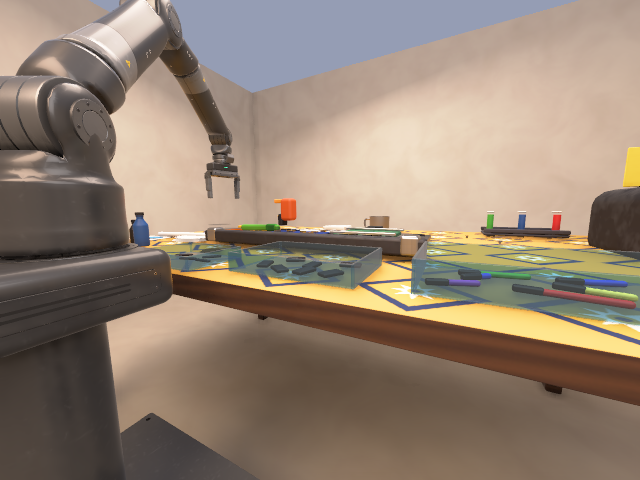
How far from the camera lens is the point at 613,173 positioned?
197.3cm

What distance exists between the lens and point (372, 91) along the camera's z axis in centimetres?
273.0

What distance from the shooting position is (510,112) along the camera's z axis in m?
2.22

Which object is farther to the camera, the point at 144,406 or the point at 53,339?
the point at 144,406

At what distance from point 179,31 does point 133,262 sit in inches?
23.55

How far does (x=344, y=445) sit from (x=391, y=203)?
2291 millimetres

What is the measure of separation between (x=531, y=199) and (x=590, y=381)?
2582 millimetres

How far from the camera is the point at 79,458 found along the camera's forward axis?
0.34 meters

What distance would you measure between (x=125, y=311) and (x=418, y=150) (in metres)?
2.78

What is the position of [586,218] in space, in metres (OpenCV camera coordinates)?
(2.199, -0.177, 2.075)

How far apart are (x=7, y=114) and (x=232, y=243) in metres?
0.73

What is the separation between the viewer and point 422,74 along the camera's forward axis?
2.49m

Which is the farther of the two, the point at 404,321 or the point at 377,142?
the point at 377,142

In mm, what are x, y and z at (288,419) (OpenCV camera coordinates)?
(-132, 753, 1055)

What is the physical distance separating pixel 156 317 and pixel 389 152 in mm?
2706

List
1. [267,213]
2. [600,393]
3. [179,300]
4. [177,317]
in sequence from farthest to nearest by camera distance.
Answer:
[267,213]
[179,300]
[177,317]
[600,393]

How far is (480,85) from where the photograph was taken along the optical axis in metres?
2.29

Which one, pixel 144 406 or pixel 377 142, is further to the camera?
pixel 377 142

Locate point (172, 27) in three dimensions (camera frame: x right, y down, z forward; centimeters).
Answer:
(-34.0, -49.0, 57.9)

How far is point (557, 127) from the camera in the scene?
2.09 metres

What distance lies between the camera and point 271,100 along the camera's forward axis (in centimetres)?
333.2

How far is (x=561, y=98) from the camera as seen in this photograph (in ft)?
6.75

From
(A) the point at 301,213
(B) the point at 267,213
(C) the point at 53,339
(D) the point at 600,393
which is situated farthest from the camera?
(B) the point at 267,213
